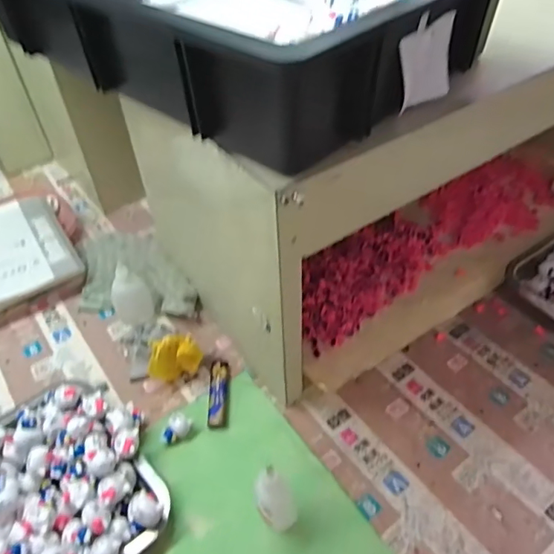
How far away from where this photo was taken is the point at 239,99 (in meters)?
0.345

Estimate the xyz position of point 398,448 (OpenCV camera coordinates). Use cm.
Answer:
(12.4, 17.3, 49.8)

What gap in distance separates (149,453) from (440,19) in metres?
0.463

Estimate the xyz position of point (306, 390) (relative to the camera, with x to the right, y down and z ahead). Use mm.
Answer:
(33, 125, 543)

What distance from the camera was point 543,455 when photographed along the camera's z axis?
48.7 cm

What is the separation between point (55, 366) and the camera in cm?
59.5

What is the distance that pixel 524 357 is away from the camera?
1.879 ft

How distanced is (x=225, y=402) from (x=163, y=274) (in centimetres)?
20.0

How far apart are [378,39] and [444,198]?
50.1 centimetres

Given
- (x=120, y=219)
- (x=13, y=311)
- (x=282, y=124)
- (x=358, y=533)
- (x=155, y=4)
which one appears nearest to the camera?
(x=282, y=124)

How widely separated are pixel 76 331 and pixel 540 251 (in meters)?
0.604

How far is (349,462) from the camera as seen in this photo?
0.488 m

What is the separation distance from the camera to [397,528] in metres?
0.443

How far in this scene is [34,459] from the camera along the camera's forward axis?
46.3 centimetres

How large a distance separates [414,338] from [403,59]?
13.08 inches

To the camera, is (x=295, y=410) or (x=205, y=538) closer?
(x=205, y=538)

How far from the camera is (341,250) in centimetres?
67.0

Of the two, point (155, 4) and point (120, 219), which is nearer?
point (155, 4)

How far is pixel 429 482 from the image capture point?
18.46 inches

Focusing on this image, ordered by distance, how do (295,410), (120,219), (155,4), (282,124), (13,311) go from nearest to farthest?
(282,124), (295,410), (155,4), (13,311), (120,219)

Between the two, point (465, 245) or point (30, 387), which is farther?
point (465, 245)

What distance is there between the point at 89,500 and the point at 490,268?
0.551 m

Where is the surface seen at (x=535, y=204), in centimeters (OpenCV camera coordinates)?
(38.9, -10.7, 74.6)
